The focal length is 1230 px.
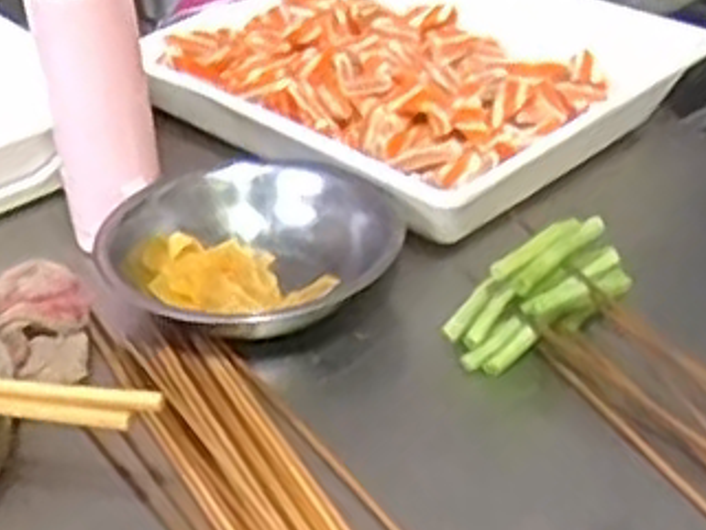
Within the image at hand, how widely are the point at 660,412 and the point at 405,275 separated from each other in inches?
7.58

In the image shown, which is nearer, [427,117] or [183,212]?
[183,212]

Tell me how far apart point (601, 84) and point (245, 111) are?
0.809 ft

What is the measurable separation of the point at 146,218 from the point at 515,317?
209 millimetres

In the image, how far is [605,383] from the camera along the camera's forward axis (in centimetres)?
60.2

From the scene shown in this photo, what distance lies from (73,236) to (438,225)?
23.0 centimetres

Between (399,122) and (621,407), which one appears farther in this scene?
(399,122)

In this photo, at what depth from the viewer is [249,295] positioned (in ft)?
2.213

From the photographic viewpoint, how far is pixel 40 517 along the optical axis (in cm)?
55.7

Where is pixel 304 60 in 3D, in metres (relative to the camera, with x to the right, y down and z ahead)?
(-0.036, -0.148, 0.898)

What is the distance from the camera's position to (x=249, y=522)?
0.537 m

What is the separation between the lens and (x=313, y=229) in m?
0.704

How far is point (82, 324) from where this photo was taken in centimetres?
65.3

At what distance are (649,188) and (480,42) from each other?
0.697ft

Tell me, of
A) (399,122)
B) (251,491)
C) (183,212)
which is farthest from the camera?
(399,122)

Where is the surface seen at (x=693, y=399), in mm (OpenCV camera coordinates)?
(159, 63, 580)

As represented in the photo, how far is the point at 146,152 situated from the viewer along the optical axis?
0.728m

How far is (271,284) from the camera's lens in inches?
27.35

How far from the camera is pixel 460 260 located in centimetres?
70.6

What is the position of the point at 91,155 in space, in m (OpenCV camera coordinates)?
(-0.150, -0.063, 0.700)

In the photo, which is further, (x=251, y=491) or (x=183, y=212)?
(x=183, y=212)

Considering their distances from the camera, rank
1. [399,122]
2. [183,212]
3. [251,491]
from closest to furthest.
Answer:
[251,491] < [183,212] < [399,122]

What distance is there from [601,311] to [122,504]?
255 mm
